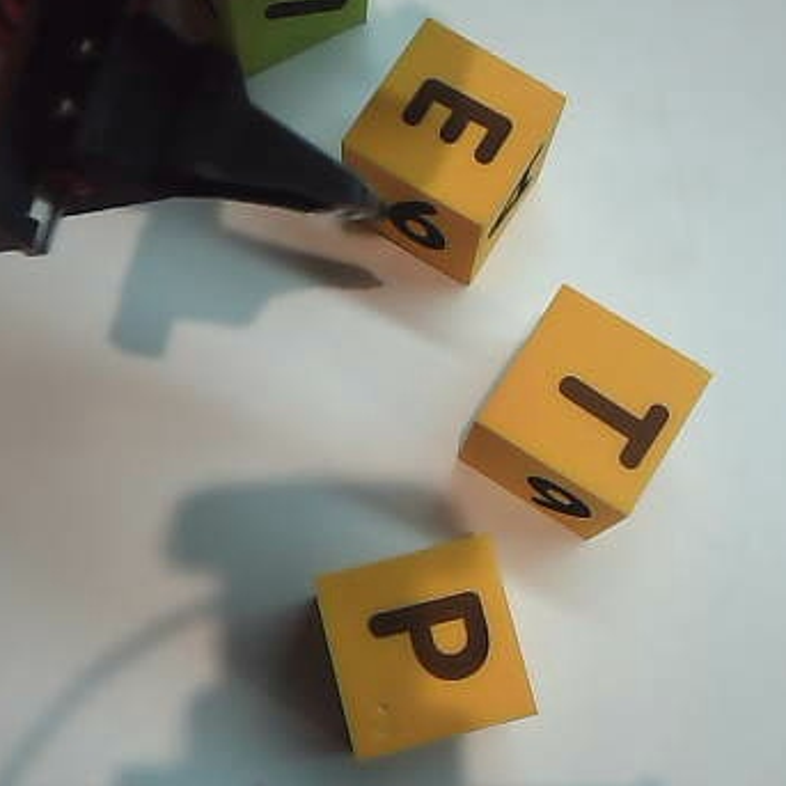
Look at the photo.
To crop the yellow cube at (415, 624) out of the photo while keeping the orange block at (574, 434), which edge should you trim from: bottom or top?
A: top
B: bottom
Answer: B
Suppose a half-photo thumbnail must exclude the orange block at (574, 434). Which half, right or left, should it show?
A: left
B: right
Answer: A
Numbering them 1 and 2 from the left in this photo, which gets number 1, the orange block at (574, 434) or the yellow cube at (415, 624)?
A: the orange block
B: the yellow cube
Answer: B
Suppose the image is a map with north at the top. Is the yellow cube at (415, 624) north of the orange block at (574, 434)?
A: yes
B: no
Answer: B
